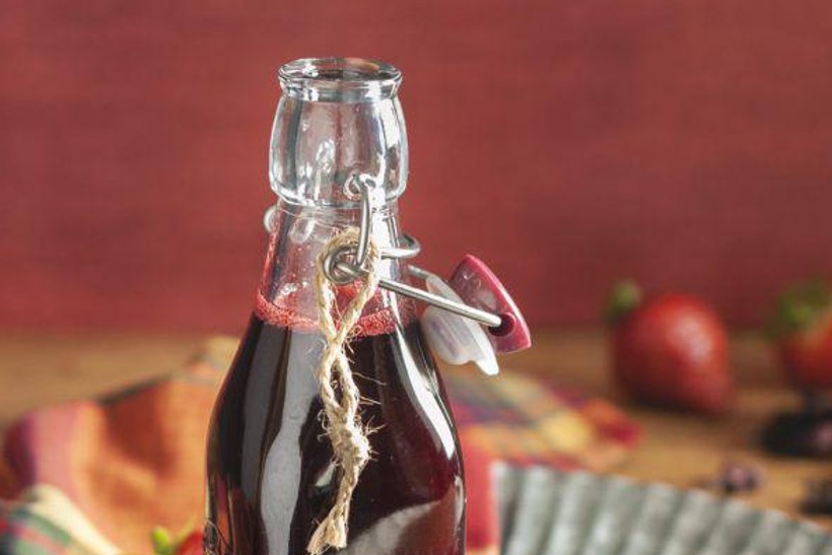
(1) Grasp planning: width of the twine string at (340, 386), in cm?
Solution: roughly 0.7cm
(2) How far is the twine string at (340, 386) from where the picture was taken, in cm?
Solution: roughly 55.7cm
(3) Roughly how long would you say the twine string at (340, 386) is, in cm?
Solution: roughly 7.0cm
